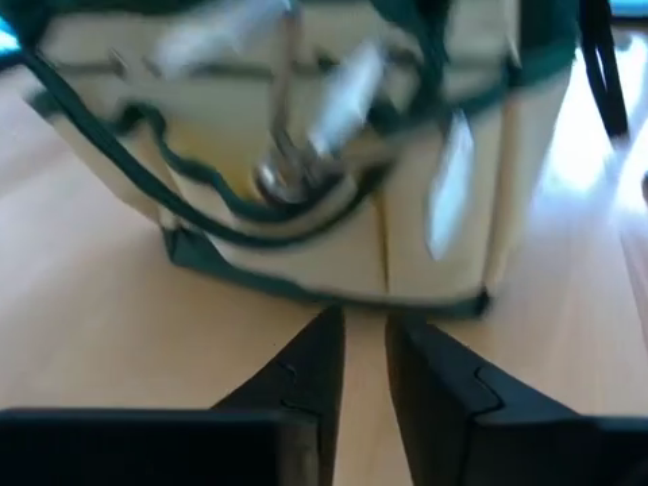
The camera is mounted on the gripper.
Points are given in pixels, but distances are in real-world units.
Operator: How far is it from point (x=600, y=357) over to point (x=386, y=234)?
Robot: ~10.5 cm
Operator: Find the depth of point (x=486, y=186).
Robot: ~14.5 cm
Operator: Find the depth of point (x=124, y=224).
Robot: ~26.6 cm
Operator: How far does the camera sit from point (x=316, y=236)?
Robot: ~15.4 cm
